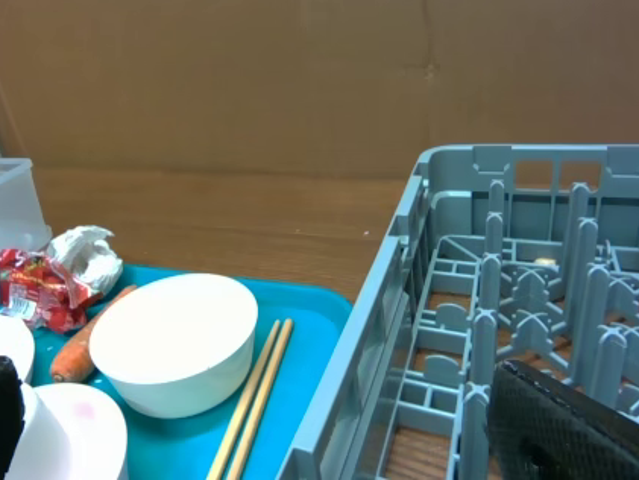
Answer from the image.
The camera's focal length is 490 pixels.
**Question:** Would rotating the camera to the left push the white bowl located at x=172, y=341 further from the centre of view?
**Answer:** no

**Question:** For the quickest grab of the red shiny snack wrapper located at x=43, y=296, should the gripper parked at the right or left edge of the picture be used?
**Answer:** left

